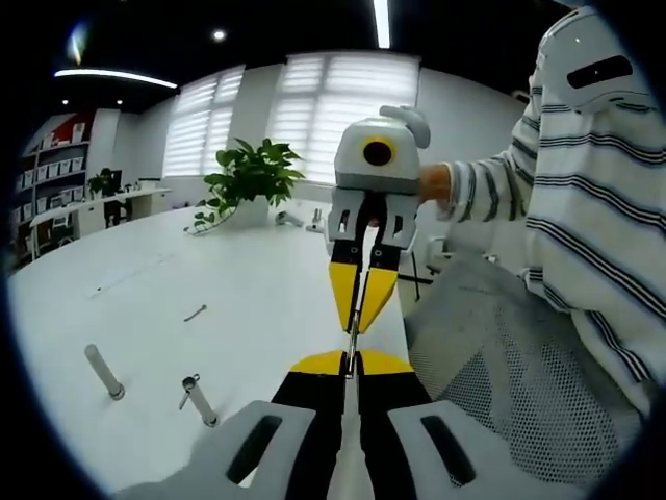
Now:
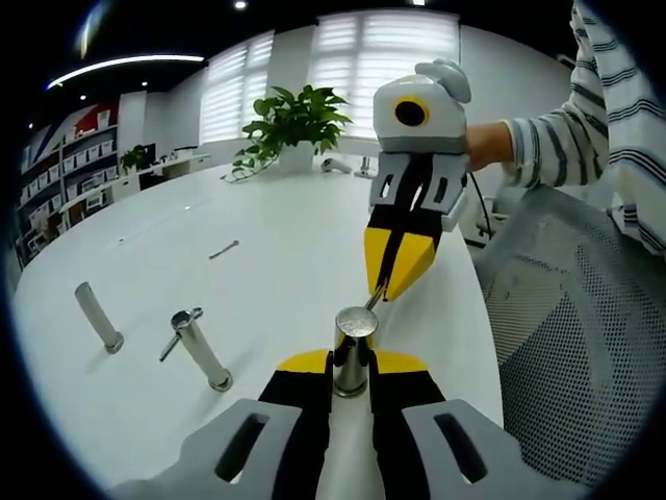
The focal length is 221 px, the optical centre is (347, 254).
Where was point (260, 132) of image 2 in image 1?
[220, 186]
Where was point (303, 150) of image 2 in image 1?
[259, 204]
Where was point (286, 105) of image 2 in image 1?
[246, 158]
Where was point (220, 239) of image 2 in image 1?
[189, 297]
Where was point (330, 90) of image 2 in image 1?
[287, 145]
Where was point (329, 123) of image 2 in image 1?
[283, 178]
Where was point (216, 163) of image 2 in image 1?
[178, 201]
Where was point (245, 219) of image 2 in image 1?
[208, 281]
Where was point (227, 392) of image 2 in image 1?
[216, 426]
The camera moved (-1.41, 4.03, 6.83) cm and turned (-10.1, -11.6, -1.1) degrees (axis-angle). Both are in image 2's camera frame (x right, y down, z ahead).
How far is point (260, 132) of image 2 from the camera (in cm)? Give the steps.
Match in image 1: (220, 186)
Lens distortion: too large to triangulate
Depth by eye ≈ 68.7 cm
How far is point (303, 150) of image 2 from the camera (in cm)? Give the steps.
Match in image 1: (259, 204)
Lens distortion: too large to triangulate
Depth by eye ≈ 72.9 cm
